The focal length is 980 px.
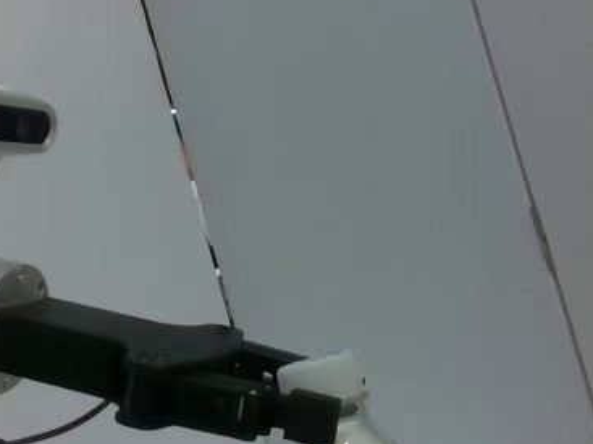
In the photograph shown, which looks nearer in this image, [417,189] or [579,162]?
[579,162]

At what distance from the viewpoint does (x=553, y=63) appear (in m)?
0.630

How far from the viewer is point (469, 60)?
2.242ft

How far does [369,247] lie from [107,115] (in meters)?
0.316

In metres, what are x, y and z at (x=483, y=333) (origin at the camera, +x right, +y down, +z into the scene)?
(0.138, 0.082, 0.726)

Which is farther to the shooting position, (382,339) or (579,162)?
(382,339)

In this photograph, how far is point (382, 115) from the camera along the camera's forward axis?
2.494 feet

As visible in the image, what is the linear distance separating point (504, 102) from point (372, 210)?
166mm

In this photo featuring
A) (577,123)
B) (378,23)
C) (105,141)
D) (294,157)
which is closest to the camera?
(577,123)

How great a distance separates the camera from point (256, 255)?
0.931 meters

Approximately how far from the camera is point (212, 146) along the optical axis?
95.2cm

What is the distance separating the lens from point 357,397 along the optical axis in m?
0.361

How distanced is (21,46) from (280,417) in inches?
26.51

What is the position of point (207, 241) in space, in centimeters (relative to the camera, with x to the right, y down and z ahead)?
(-9.0, 2.0, 98.6)

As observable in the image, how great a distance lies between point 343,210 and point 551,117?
228 millimetres

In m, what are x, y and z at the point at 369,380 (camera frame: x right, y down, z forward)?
(0.062, 0.135, 0.838)

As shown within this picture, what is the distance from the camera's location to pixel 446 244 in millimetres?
737

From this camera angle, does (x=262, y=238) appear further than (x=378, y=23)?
Yes

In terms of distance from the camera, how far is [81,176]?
3.068ft

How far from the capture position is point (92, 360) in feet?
1.175

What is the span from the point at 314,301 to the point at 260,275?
0.256 feet

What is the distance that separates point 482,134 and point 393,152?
0.296 feet

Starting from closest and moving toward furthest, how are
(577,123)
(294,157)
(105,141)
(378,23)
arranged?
(577,123), (378,23), (294,157), (105,141)
